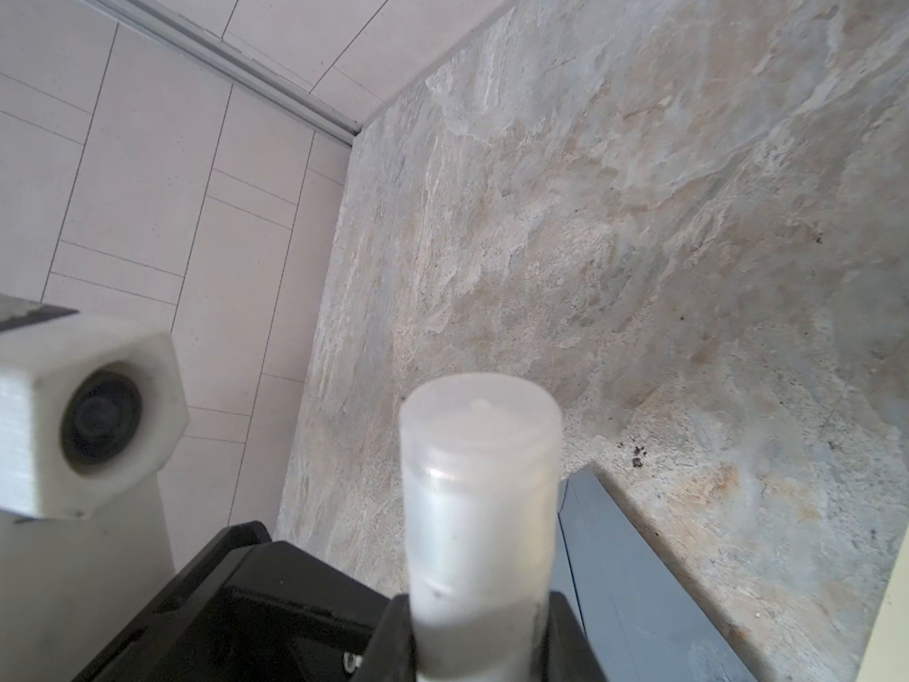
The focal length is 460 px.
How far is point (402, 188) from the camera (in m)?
0.551
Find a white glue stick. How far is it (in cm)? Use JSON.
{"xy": [461, 510], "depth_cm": 6.7}
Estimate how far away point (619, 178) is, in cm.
30.8
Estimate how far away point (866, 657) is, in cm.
17.2
